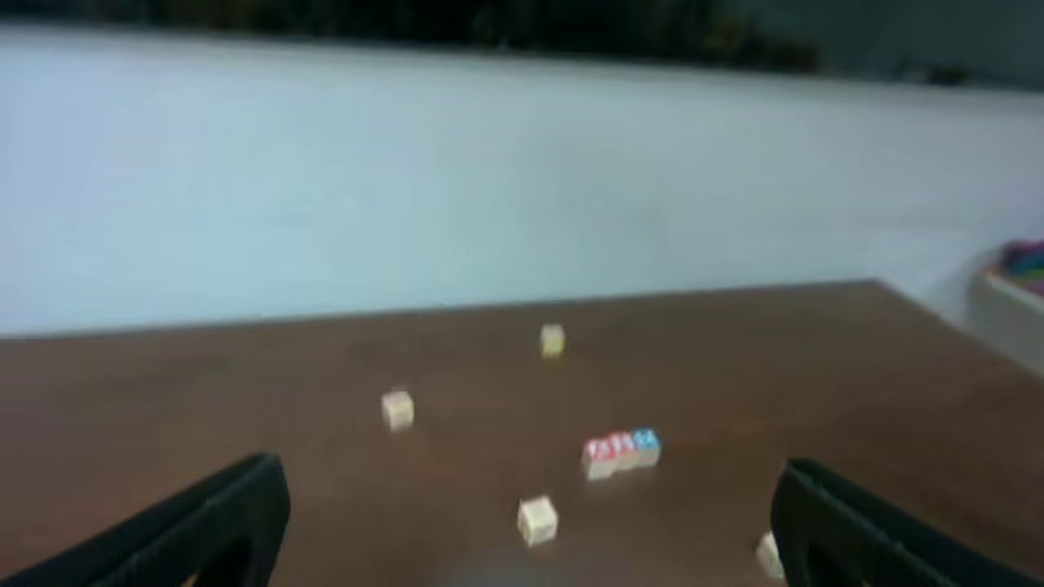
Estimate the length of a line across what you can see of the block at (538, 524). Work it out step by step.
Real size ≈ 4.3 cm
Opposite edges: (532, 498), (543, 541)
Apparent size = sqrt((543 - 532)^2 + (541 - 498)^2) = 44 px
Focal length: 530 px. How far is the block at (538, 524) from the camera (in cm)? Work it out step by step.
Distance = focal length * real size / apparent size = 530 * 4.3 / 44 = 51.8 cm
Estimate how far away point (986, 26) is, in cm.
101.8
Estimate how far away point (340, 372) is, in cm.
72.6
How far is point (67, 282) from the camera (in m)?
0.746
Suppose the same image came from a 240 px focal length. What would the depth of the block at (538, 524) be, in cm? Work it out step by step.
Distance = focal length * real size / apparent size = 240 * 4.3 / 44 = 23.5 cm
